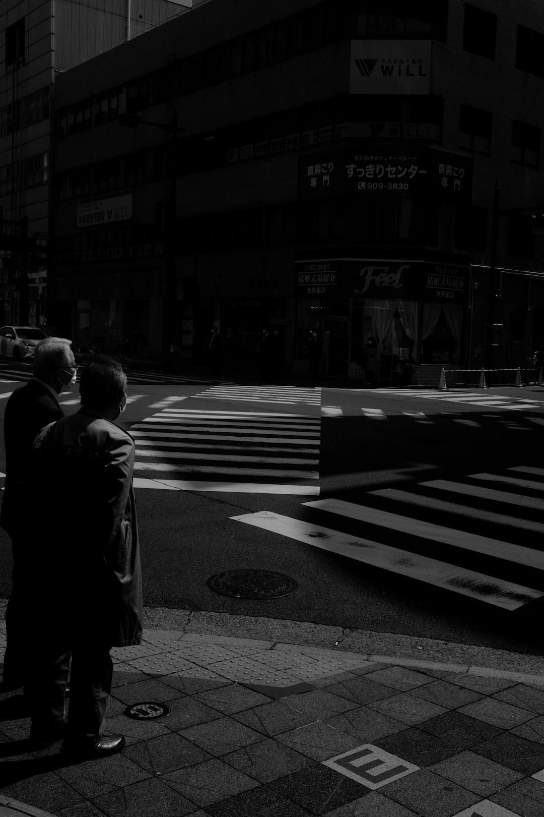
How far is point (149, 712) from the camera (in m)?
4.10
